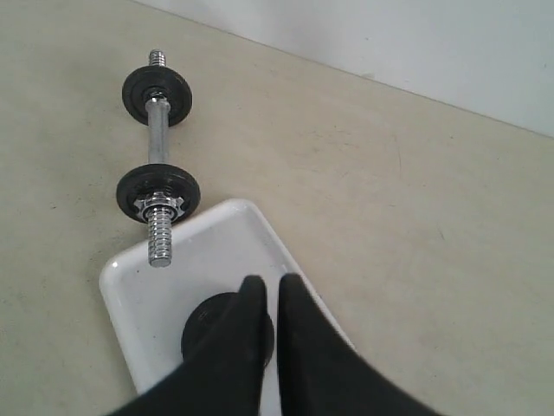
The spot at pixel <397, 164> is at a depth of 56.9cm.
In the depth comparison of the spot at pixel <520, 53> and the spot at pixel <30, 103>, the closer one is the spot at pixel <520, 53>.
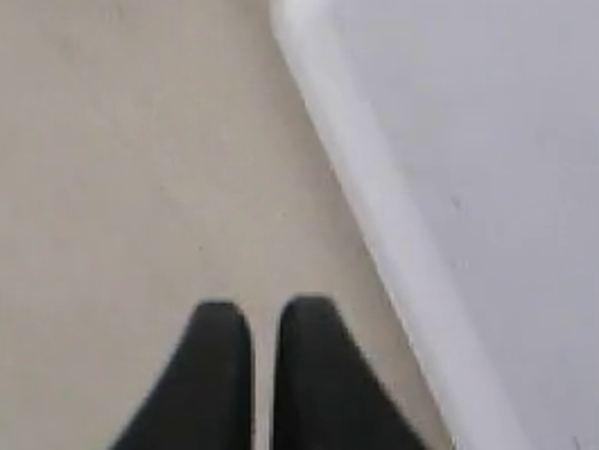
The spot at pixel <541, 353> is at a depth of 35.3cm.
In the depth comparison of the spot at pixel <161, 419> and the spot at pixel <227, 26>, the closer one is the spot at pixel <161, 419>.
